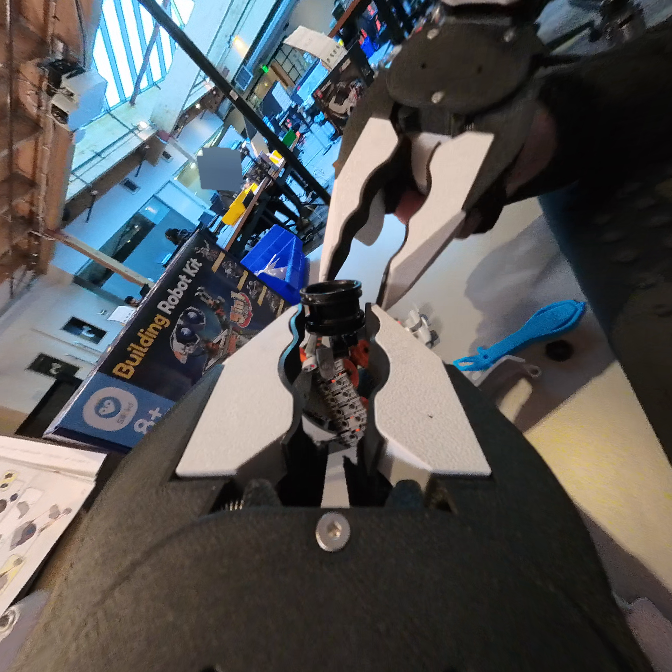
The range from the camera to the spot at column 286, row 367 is 9.8 centimeters.
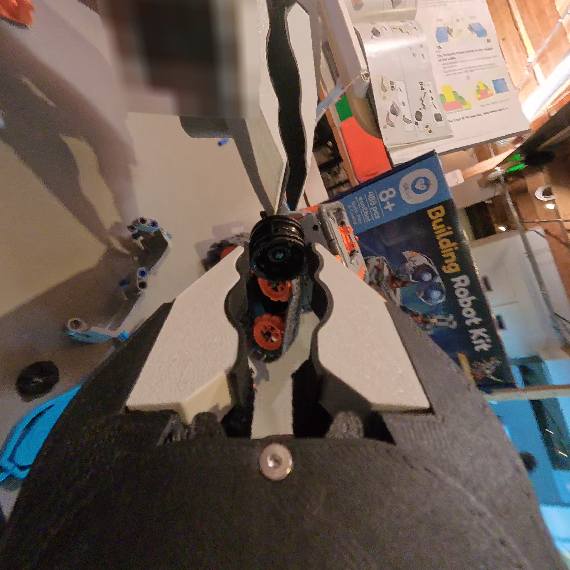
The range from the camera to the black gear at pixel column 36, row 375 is 13.5 centimeters.
